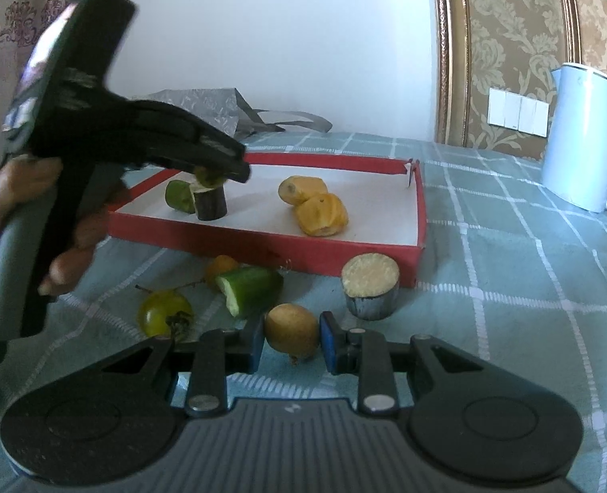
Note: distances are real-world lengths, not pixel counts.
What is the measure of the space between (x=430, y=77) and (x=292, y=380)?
794 mm

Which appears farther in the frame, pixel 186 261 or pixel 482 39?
pixel 482 39

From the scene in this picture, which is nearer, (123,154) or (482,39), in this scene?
(123,154)

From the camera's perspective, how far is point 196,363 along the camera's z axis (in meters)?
0.072

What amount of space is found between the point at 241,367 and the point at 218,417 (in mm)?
38

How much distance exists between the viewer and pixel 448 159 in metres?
0.477

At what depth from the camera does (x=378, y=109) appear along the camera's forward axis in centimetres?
73.6

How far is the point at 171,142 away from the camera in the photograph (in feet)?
0.440

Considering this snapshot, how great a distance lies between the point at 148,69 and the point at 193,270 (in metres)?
1.013

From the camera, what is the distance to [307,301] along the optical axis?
0.666 ft

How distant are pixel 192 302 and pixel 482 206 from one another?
0.337 metres

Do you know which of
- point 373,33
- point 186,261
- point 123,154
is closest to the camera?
point 123,154

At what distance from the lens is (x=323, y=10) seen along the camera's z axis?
0.622 metres

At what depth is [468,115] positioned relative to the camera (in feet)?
1.936

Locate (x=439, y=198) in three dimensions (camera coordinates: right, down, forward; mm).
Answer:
(167, -58, 337)

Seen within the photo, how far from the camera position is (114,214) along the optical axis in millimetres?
263

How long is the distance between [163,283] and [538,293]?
310 millimetres

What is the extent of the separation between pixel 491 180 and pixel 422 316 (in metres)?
0.339

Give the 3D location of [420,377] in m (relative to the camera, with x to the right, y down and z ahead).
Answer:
(0.033, 0.036, 0.072)

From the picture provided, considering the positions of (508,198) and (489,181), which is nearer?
(508,198)

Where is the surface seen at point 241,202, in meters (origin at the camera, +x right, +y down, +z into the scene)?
(-0.071, -0.050, 0.335)

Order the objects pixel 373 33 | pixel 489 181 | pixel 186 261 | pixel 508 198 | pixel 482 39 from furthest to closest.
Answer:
pixel 373 33, pixel 482 39, pixel 489 181, pixel 508 198, pixel 186 261

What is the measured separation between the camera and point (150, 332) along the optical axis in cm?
15.7
